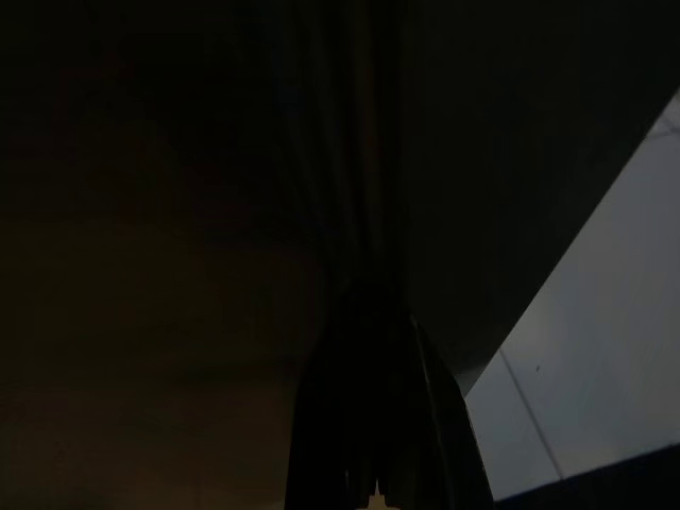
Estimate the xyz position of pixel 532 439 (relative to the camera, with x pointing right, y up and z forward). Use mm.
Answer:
(319, -307, 696)

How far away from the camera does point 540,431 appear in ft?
2.30

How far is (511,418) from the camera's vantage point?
716 mm

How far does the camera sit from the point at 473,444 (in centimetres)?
6.8

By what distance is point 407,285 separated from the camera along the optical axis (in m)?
0.09

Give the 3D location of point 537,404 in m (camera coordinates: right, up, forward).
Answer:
(0.337, -0.257, 0.721)

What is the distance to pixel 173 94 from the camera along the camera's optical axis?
8.0 centimetres

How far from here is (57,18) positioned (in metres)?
0.07

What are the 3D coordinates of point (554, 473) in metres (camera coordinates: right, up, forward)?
(0.341, -0.350, 0.669)

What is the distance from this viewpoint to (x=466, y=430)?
0.228 feet

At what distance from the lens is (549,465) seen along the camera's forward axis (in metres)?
0.68

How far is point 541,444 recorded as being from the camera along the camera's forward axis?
69.1cm
